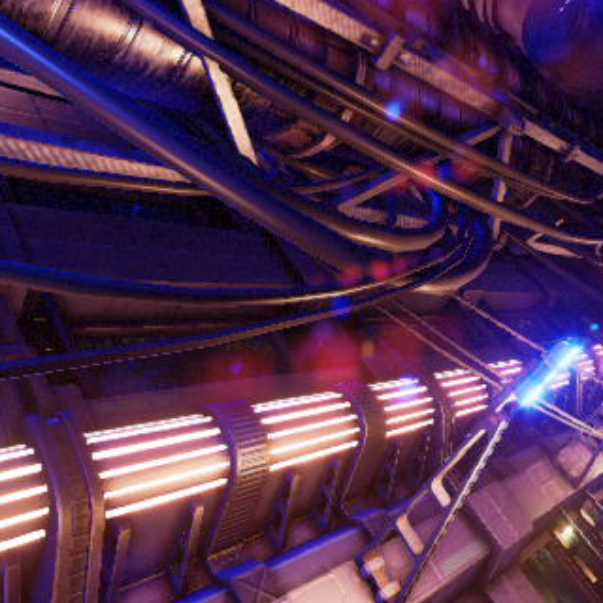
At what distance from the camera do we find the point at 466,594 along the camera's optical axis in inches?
298

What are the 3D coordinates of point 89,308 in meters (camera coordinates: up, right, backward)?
(-0.01, -2.42, -7.74)

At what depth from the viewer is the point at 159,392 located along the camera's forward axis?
267 inches

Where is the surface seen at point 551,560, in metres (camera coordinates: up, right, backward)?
(-3.87, 3.83, -9.14)

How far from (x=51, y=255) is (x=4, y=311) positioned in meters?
1.43

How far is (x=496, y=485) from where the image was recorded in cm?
832

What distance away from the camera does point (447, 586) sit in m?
6.87

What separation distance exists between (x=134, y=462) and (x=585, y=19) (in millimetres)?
18261

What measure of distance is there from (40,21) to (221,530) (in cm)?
450

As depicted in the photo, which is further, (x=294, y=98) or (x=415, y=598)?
(x=415, y=598)

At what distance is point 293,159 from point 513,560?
5916 mm

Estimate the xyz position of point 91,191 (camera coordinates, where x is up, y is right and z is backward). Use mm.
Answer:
(1806, -3195, -10007)

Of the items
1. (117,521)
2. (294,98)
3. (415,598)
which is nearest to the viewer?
(294,98)

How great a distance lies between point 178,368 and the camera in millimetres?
8254

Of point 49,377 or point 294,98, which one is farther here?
point 49,377

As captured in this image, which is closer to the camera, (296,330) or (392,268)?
(392,268)

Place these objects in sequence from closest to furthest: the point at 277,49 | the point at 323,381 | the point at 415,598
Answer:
1. the point at 277,49
2. the point at 415,598
3. the point at 323,381

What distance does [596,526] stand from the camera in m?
9.87

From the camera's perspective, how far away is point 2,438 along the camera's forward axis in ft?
16.9

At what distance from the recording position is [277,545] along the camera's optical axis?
21.5 feet

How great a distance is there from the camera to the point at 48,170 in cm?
357

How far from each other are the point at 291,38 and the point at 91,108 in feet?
7.98

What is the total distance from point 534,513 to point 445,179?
574 centimetres
